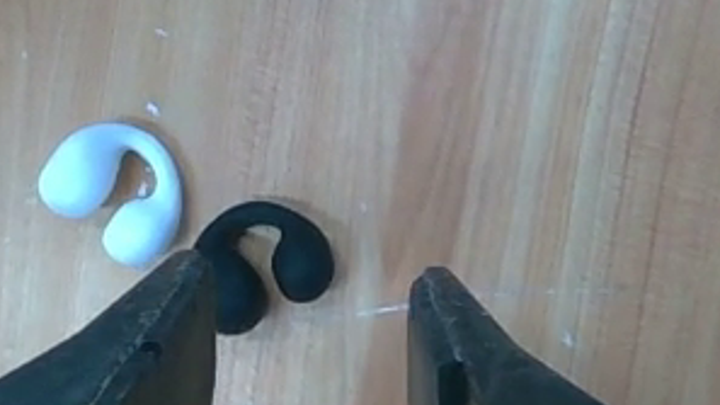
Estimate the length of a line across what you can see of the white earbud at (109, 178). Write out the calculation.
True size: about 2.7 cm
Edge pixels: (64, 142), (176, 231)
Size in the image = sqrt((176 - 64)^2 + (231 - 142)^2) = 143 px
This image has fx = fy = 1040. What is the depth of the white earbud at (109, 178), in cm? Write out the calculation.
Depth = focal length * true size / size in the image = 1040 * 2.7 / 143 = 19.6 cm
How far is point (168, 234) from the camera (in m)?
0.196
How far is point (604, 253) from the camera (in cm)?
18.9
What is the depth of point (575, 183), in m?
0.189
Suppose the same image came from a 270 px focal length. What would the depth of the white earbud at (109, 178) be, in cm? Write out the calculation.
Depth = focal length * true size / size in the image = 270 * 2.7 / 143 = 5.1 cm
